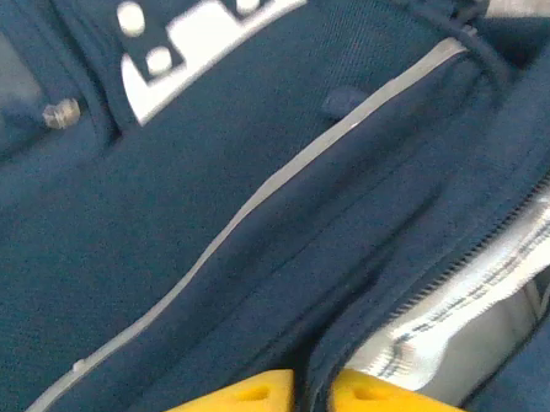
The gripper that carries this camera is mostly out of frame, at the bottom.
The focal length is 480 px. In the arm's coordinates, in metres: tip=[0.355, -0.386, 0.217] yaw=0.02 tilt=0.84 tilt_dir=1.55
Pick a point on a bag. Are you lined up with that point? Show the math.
Bag: pixel (211, 202)
Spot straight below the gripper: (308, 396)
Error right in the image ≈ -0.043 m
Error up in the image ≈ 0.095 m
Image right, in the arm's axes = (cos(yaw), sin(yaw)) = (cos(0.02), sin(0.02)) = (1.000, 0.020)
Image up, in the arm's axes = (-sin(yaw), cos(yaw)) = (-0.020, 1.000)
Move = error right × image right + error up × image up = -0.043 × (1.000, 0.020) + 0.095 × (-0.020, 1.000) = (-0.045, 0.094) m
Target = tip + move = (0.355, -0.386) + (-0.045, 0.094) = (0.310, -0.292) m
Distance to move = √((-0.045)² + 0.094²) = 0.104 m
Lined up (within 0.02 m)? 0.104 ≥ 0.02, so no
